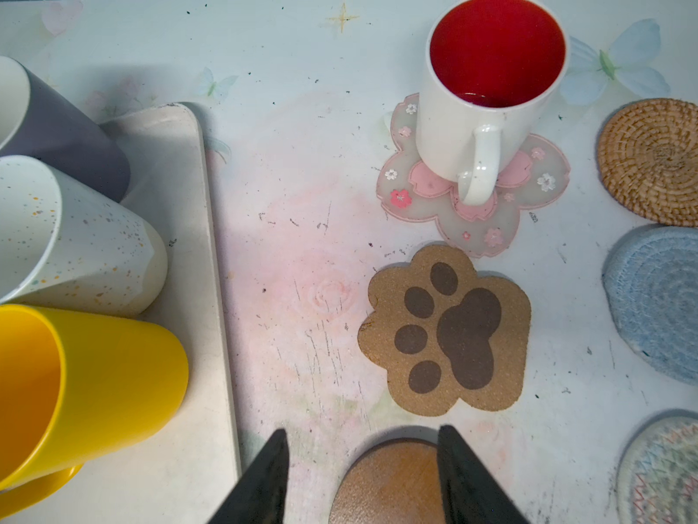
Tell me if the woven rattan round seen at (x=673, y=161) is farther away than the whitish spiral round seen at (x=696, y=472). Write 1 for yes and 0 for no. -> 1
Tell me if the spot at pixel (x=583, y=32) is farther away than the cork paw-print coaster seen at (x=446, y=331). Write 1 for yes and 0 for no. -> 1
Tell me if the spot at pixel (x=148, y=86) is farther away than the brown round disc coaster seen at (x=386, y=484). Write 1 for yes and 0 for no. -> 1
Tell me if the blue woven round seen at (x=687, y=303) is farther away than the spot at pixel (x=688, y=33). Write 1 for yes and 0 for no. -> 0
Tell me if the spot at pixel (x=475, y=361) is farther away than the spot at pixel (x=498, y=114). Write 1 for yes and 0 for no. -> 1
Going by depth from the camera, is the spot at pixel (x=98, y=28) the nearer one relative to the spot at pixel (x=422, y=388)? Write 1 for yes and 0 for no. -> 0
